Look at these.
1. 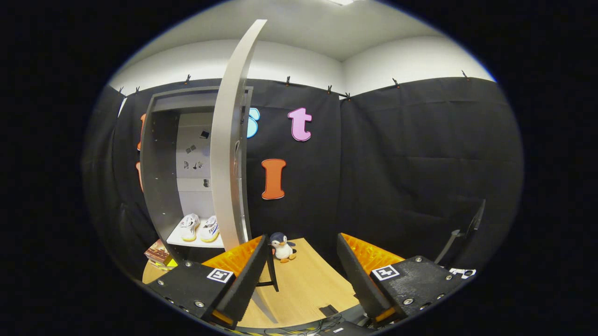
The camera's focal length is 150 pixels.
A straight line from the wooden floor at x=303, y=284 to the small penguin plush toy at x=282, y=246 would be 281 mm long.
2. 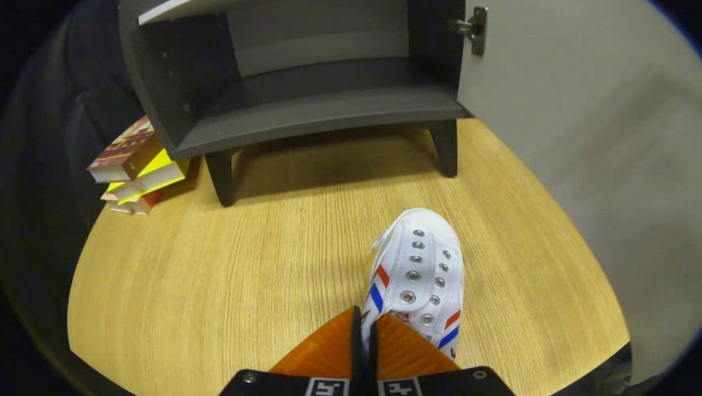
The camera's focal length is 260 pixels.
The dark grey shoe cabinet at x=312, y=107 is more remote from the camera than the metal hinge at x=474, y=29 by 84 mm.
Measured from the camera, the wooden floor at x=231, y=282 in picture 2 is 239 mm away.
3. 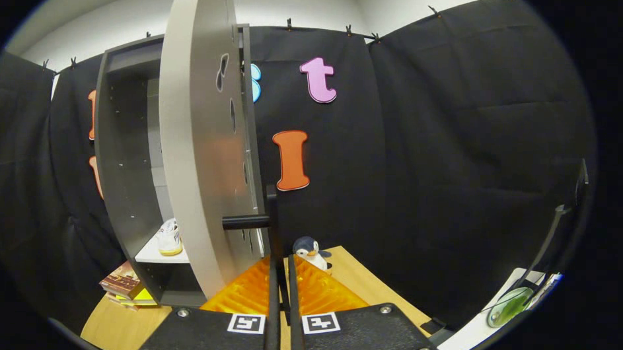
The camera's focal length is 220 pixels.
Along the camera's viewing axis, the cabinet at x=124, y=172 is 394 mm out.
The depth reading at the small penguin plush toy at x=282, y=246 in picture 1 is 745 mm.
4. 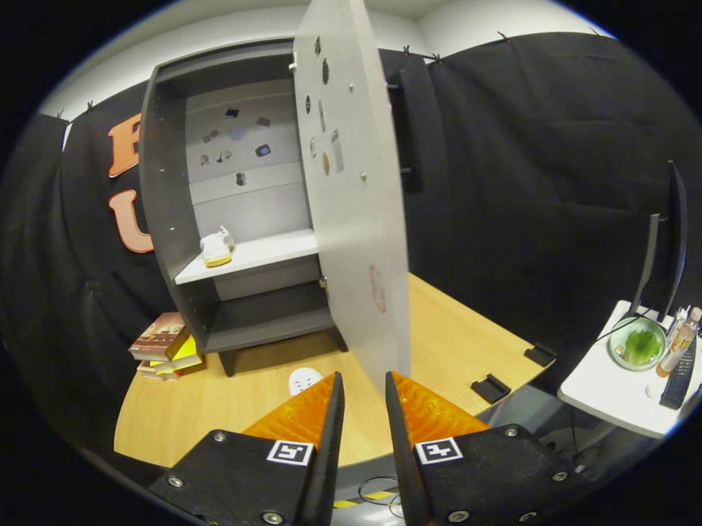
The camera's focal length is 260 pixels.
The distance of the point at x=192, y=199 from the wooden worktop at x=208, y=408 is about 616 mm.
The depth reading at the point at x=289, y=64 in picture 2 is 405 mm.
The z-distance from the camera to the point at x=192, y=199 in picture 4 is 615 mm.
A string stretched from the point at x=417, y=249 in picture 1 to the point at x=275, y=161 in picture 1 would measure 1047 mm.
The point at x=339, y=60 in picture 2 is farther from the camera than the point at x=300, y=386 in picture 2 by 344 mm.
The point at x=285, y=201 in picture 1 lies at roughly 978 mm from the camera.
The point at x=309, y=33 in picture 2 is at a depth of 363 mm.
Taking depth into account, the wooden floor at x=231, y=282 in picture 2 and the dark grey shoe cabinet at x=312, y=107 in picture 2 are 227 mm apart.
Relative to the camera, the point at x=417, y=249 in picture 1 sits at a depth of 572 mm.
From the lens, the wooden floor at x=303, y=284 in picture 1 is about 527 mm away.
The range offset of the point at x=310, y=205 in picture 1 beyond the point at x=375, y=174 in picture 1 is 181 mm.
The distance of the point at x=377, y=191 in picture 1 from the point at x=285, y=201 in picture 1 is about 591 mm.
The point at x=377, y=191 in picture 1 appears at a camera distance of 864 mm.
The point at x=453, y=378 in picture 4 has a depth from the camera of 471 mm.
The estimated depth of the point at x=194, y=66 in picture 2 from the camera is 244 mm.
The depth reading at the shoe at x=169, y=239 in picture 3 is 411 mm.
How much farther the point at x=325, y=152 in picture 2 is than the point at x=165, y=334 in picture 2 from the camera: 178 mm.
